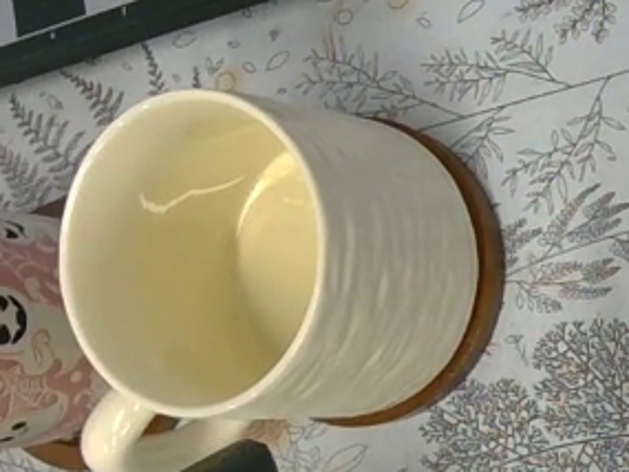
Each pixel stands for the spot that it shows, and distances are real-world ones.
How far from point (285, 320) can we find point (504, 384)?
79 mm

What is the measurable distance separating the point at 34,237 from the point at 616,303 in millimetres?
198

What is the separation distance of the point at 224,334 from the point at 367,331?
77mm

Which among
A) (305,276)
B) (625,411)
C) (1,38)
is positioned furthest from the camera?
(1,38)

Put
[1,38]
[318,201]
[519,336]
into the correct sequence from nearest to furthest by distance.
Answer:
[318,201] → [519,336] → [1,38]

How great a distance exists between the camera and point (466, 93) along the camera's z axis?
33.9 centimetres

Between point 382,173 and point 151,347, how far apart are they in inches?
3.40

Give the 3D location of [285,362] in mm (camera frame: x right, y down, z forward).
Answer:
(-7, 33, 252)

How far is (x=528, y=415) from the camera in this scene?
0.32 meters

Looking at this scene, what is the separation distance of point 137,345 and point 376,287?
0.08 metres

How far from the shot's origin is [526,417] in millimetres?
316

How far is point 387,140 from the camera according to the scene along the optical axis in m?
0.31

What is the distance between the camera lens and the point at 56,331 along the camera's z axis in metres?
0.34

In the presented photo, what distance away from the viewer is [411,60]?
13.84 inches

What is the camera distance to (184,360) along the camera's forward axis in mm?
305

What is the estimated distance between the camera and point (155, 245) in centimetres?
31.8

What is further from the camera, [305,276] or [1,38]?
[1,38]

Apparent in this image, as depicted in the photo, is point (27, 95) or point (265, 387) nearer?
point (265, 387)

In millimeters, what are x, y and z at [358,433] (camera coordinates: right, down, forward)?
(16, 72, 350)

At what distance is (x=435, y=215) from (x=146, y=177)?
0.281 ft

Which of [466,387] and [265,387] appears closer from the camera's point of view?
[265,387]

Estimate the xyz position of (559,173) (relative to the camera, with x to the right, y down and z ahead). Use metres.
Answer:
(0.082, -0.022, 0.317)

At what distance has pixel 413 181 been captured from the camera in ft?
0.97
